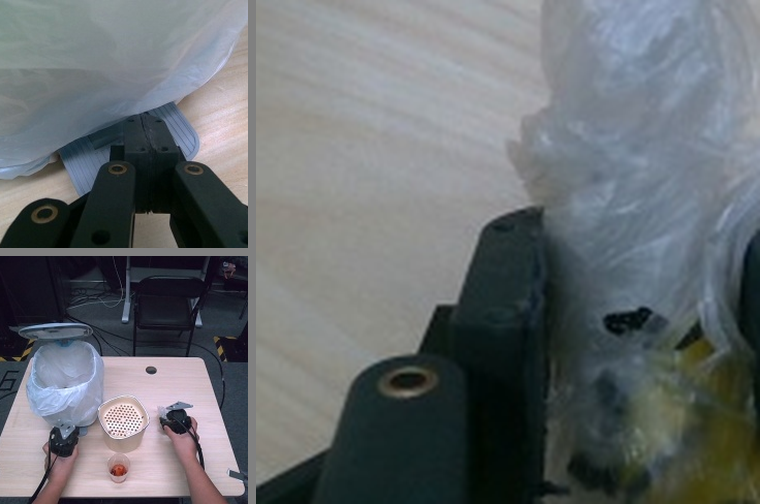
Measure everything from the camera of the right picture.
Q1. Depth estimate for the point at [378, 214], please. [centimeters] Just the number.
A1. 13.3

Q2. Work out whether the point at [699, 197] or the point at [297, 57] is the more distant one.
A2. point at [297, 57]

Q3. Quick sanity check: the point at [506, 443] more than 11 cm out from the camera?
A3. No

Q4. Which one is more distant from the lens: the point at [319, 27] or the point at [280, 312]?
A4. point at [319, 27]

